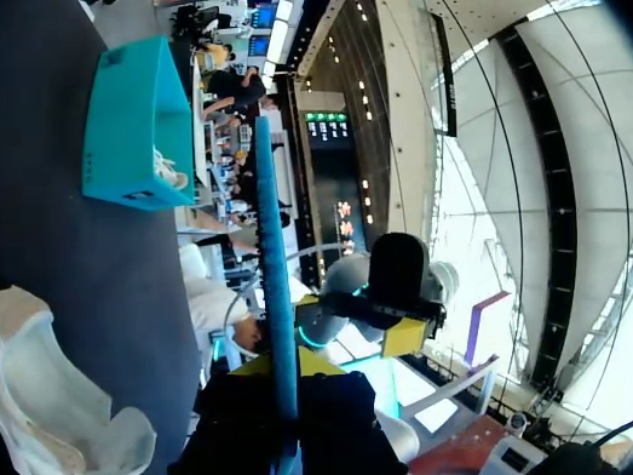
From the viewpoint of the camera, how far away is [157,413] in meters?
0.385

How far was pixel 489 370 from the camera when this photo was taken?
1993 mm

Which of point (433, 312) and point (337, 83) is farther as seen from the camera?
point (337, 83)

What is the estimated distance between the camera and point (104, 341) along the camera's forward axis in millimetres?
286

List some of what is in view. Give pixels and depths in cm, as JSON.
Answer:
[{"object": "shoebox", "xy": [124, 135], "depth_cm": 29.1}]

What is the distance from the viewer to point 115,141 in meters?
0.287

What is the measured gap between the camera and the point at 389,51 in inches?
185.48

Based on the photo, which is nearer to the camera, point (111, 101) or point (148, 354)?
point (111, 101)

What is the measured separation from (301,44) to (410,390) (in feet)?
30.696

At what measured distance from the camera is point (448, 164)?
16.457 ft

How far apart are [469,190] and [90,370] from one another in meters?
5.844

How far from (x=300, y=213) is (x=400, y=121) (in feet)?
12.082

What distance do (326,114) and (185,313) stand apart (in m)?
7.471

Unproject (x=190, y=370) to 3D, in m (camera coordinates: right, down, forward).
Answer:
(-0.436, 0.468, 0.736)

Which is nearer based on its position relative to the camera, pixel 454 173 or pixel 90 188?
pixel 90 188

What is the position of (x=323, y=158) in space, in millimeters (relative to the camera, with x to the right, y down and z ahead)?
(233, -2250, 7046)

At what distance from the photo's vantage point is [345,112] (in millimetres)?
7223

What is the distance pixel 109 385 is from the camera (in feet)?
0.834
